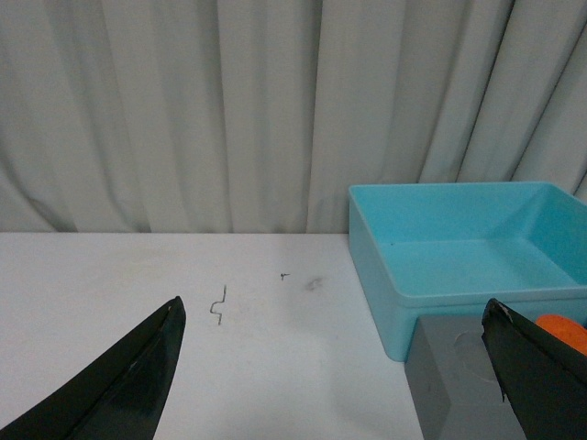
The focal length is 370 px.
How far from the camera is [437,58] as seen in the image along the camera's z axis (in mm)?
458

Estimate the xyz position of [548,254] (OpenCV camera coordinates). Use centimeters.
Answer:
(38.5, 4.4, 54.8)

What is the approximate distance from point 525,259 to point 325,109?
1.234 ft

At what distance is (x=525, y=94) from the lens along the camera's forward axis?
47.7 centimetres

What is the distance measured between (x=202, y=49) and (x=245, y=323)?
13.16 inches

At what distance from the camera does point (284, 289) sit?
491mm

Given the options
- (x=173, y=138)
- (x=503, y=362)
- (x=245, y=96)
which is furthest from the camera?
(x=173, y=138)

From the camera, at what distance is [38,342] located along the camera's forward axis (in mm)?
414

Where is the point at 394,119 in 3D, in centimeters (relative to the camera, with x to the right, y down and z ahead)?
(14.0, -14.5, 50.2)

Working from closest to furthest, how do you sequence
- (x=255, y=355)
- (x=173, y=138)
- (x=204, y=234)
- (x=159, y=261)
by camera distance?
1. (x=255, y=355)
2. (x=173, y=138)
3. (x=159, y=261)
4. (x=204, y=234)

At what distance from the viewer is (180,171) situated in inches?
20.76

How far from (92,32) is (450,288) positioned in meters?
0.554

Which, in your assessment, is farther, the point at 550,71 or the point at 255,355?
the point at 550,71

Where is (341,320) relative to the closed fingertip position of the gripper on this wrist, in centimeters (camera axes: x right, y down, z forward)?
(5.0, 9.4, 34.2)

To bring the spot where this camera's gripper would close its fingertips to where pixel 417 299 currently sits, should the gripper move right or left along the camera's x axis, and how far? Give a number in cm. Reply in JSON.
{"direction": "right", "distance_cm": 10.4}

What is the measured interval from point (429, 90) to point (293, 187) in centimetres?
22.9

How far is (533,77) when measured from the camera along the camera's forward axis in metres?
0.464

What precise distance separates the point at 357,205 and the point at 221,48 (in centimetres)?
25.3

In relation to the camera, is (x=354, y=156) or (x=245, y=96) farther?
(x=354, y=156)

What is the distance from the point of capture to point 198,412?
0.343 meters

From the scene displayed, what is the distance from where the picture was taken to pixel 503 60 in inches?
17.95

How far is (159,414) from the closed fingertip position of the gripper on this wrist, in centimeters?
5.0

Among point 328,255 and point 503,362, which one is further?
point 328,255

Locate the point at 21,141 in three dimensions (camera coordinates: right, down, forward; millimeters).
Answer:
(-382, -118, 509)

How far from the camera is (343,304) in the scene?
18.31 inches

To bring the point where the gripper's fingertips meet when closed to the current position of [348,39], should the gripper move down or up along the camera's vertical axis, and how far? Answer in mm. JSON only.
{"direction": "up", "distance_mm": 236}

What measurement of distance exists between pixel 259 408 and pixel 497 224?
0.460 metres
